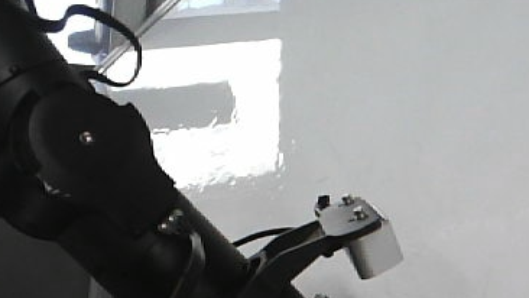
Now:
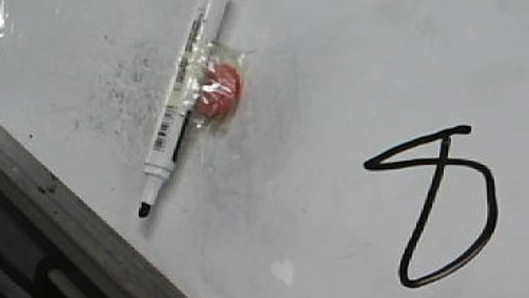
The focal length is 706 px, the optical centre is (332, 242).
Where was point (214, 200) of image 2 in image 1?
out of view
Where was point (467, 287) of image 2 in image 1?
out of view
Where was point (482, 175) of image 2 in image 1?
out of view
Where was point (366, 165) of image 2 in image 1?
out of view
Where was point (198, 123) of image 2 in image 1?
out of view
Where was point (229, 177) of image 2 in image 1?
out of view
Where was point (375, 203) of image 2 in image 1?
out of view
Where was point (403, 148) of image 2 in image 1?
out of view
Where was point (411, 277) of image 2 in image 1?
out of view
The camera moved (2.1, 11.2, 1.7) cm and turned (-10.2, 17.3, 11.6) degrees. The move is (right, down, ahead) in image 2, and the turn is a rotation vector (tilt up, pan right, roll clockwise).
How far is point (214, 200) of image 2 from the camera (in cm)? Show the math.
In image 1: out of view, so can't triangulate
Depth by eye ≈ 36.1 cm
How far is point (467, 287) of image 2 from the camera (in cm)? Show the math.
In image 1: out of view, so can't triangulate
Depth by eye ≈ 29.9 cm
